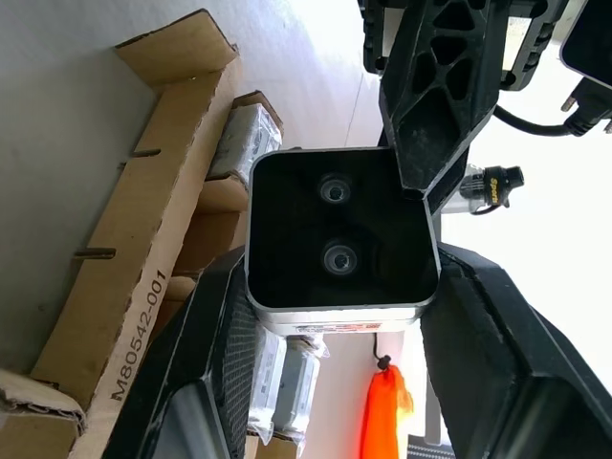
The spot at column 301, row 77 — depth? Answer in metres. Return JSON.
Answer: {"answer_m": 0.32}
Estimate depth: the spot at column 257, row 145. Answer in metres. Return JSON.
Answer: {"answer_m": 0.15}
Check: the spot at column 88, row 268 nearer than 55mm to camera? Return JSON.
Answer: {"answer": false}
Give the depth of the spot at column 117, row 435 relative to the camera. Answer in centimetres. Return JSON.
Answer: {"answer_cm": 6}
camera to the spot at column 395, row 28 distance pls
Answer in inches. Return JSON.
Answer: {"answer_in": 4}
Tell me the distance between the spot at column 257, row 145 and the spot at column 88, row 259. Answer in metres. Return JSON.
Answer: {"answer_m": 0.07}
